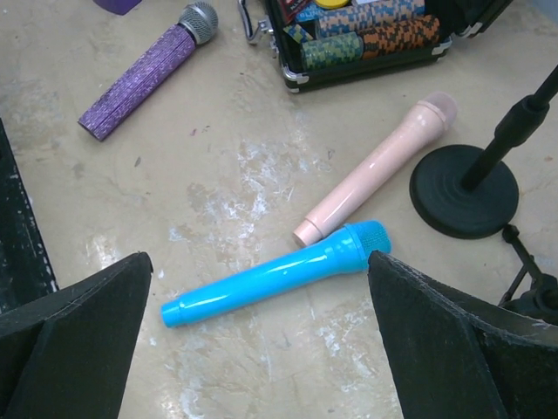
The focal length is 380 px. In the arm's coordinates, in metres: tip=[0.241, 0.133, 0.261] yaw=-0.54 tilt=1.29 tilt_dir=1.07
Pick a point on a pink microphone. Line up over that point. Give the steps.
Pink microphone: pixel (429, 118)
Spot straight below the gripper: (284, 358)
Error right in the picture ≈ 0.166 m
Error up in the picture ≈ 0.233 m
Picture right, in the arm's axes = (cos(yaw), sin(yaw)) = (cos(-0.54), sin(-0.54)) = (0.858, -0.514)
Picture up, in the arm's axes = (-sin(yaw), cos(yaw)) = (0.514, 0.858)
Move = error right · picture right + error up · picture up = 0.166 · (0.858, -0.514) + 0.233 · (0.514, 0.858) = (0.262, 0.115) m
New position = tip + move = (0.241, 0.133) + (0.262, 0.115) = (0.503, 0.248) m
Length of the move = √(0.262² + 0.115²) = 0.286 m
Lined up already (within 0.02 m)? 0.286 ≥ 0.02, so no
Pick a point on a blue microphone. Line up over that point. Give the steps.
Blue microphone: pixel (336, 255)
Spot straight below the gripper: (284, 358)
Error right in the picture ≈ 0.054 m
Error up in the picture ≈ 0.086 m
Picture right, in the arm's axes = (cos(yaw), sin(yaw)) = (cos(-0.54), sin(-0.54)) = (0.858, -0.514)
Picture up, in the arm's axes = (-sin(yaw), cos(yaw)) = (0.514, 0.858)
Move = error right · picture right + error up · picture up = 0.054 · (0.858, -0.514) + 0.086 · (0.514, 0.858) = (0.091, 0.046) m
New position = tip + move = (0.241, 0.133) + (0.091, 0.046) = (0.332, 0.179) m
Length of the move = √(0.091² + 0.046²) = 0.102 m
Lined up already (within 0.02 m)? 0.102 ≥ 0.02, so no
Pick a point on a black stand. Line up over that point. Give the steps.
Black stand: pixel (462, 181)
Spot straight below the gripper: (284, 358)
Error right in the picture ≈ 0.193 m
Error up in the picture ≈ 0.168 m
Picture right, in the arm's axes = (cos(yaw), sin(yaw)) = (cos(-0.54), sin(-0.54)) = (0.858, -0.514)
Picture up, in the arm's axes = (-sin(yaw), cos(yaw)) = (0.514, 0.858)
Move = error right · picture right + error up · picture up = 0.193 · (0.858, -0.514) + 0.168 · (0.514, 0.858) = (0.252, 0.045) m
New position = tip + move = (0.241, 0.133) + (0.252, 0.045) = (0.493, 0.178) m
Length of the move = √(0.252² + 0.045²) = 0.256 m
Lined up already (within 0.02 m)? 0.256 ≥ 0.02, so no
